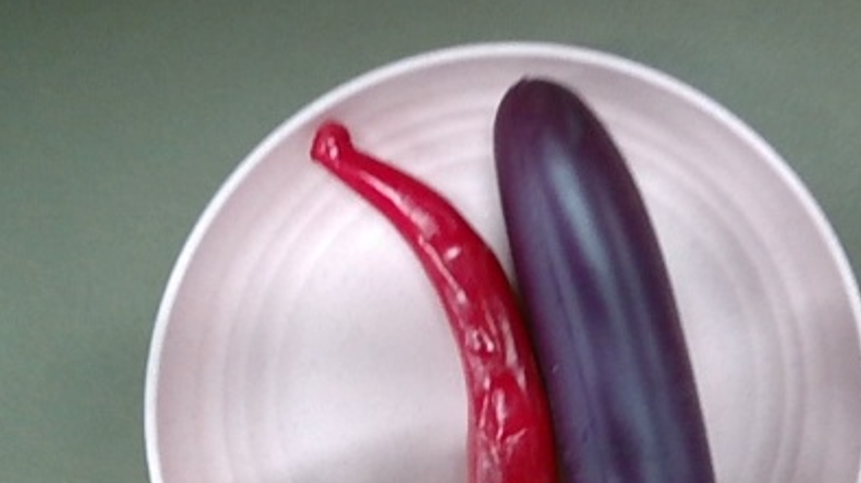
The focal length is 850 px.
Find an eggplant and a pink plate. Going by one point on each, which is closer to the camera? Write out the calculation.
Eggplant: at (588, 263), depth ≈ 20.4 cm
Pink plate: at (302, 383), depth ≈ 24.2 cm
Compare the depths: 20.4 < 24.2
Closer: eggplant
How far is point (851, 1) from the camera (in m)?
0.262
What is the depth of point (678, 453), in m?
0.205
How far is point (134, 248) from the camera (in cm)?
24.7
